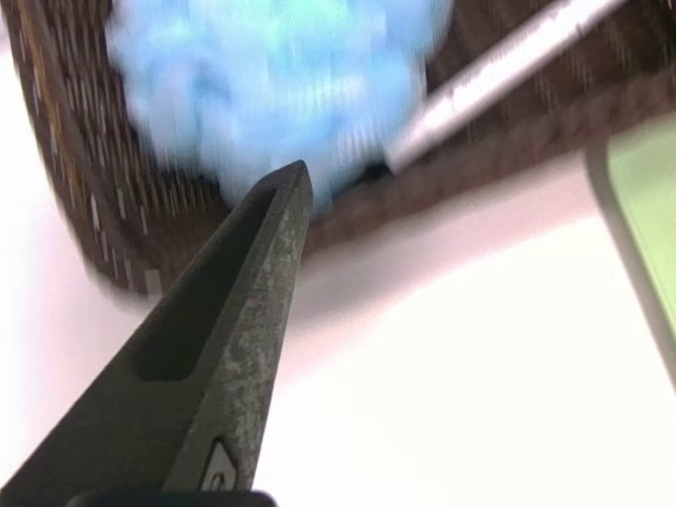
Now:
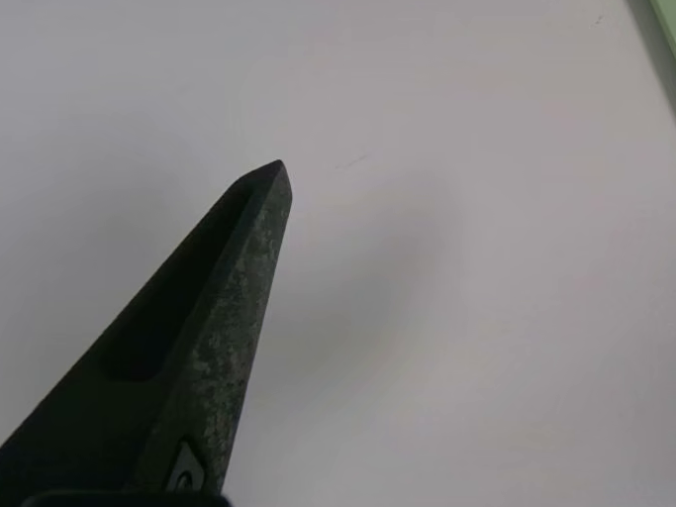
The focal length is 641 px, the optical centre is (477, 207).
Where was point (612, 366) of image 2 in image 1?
out of view
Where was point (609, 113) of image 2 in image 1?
out of view
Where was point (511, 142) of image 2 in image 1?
out of view
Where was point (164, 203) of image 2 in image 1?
out of view
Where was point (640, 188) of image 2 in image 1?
out of view
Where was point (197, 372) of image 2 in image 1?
on the gripper
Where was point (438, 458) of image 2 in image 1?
out of view
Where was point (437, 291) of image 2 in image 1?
out of view
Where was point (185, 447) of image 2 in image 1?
on the gripper
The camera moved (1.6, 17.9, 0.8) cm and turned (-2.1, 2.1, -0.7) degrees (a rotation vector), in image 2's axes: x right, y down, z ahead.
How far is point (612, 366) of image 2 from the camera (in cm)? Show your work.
In image 1: out of view, so can't triangulate
Estimated depth ~ 26.7 cm
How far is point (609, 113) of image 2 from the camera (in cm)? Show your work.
In image 1: out of view, so can't triangulate
Estimated depth ~ 28.5 cm
